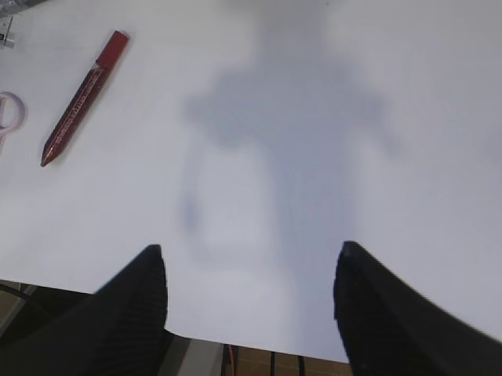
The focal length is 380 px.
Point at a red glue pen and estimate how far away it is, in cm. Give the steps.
Pixel: (84, 95)
Opposite edges: (42, 166), (124, 33)
Apparent size = √((124 - 42)² + (166 - 33)²) = 156 px
Physical size ≈ 13.1 cm
Distance from the camera = focal length · physical size / apparent size = 380 · 13.1 / 156 = 31.9 cm
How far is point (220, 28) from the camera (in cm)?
32.9
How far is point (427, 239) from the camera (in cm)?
33.0
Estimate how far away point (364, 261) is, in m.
0.102
